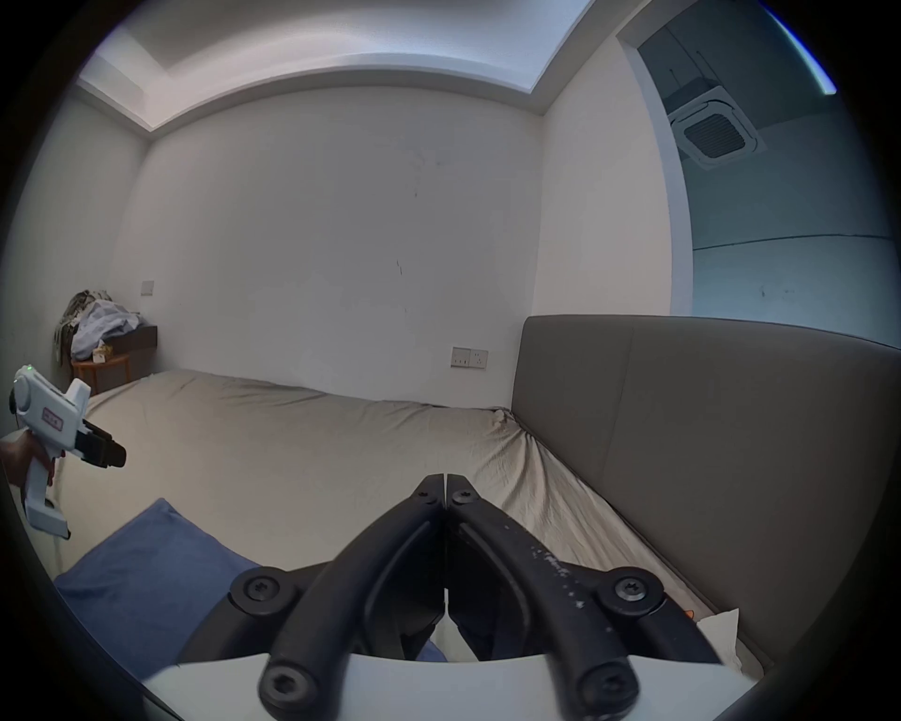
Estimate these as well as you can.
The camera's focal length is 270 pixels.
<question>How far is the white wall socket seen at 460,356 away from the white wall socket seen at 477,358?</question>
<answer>8.7 cm.</answer>
